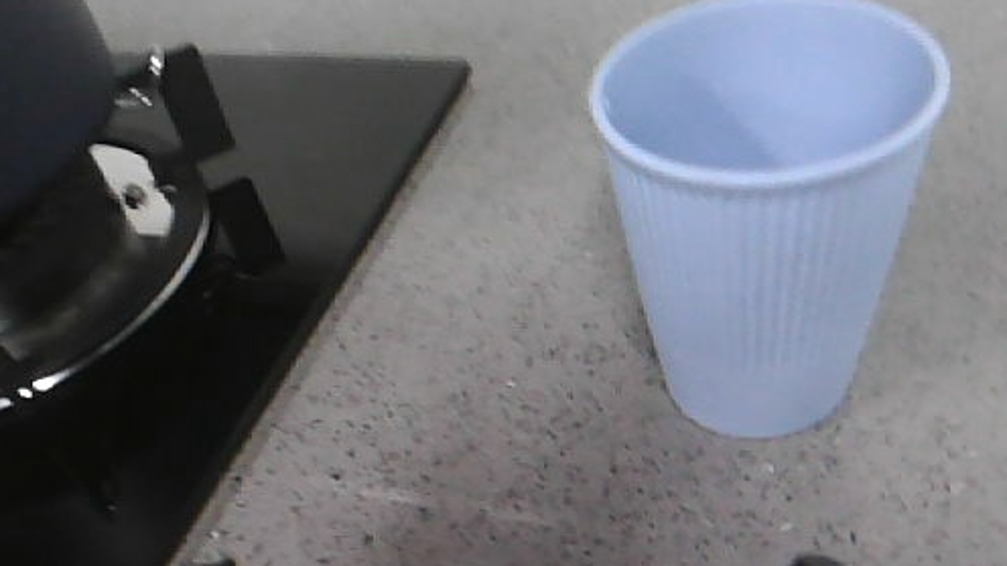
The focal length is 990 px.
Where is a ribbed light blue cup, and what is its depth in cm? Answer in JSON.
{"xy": [770, 201], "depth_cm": 21.8}
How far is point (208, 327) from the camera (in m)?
0.366
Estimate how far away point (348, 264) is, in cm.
38.3
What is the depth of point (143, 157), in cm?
43.3
